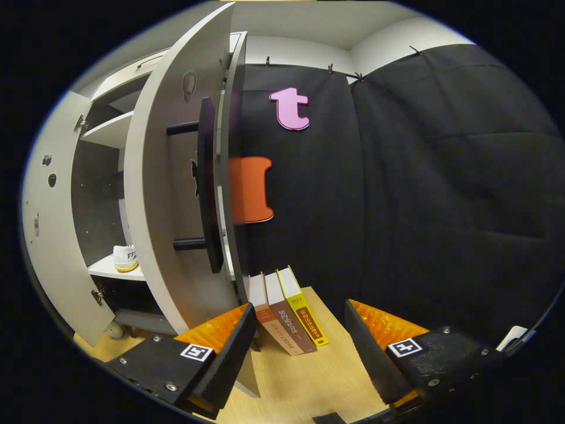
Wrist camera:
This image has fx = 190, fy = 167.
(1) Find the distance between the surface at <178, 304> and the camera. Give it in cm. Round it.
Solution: 13 cm from the camera.
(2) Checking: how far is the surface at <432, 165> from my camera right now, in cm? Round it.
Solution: Roughly 57 cm from the viewpoint.
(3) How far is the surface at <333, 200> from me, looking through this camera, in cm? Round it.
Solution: Estimated at 88 cm.
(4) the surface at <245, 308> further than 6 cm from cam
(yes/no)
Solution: yes
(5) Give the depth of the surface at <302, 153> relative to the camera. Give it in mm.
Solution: 849 mm.
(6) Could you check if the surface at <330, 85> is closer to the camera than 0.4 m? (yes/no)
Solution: no
